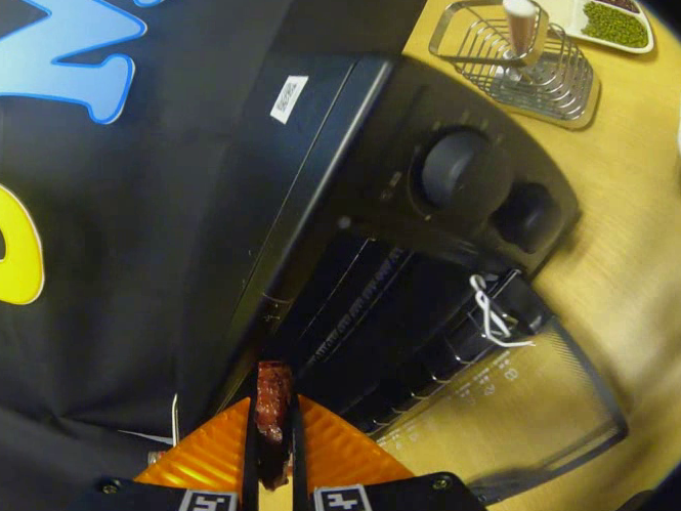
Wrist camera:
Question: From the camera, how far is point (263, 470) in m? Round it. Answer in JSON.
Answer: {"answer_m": 0.10}

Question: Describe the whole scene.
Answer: A gripper with orange ribbed fingers holds a dark reddish-brown item near the opening of a black toaster oven, whose door is open. The oven stands on a light wood-coloured surface, with a wire basket and a pale tray holding something green close by. Black material with blue and yellow shapes on it fills the left side.

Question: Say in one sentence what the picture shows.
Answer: An orange-fingered gripper holds a reddish-brown item beside an open black toaster oven on a light wood-coloured table.

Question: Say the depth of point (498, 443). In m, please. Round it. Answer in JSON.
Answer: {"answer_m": 0.20}

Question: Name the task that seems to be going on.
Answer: Moving a reddish-brown item into or out of a toaster oven

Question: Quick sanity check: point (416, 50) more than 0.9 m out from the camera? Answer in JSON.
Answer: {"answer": false}

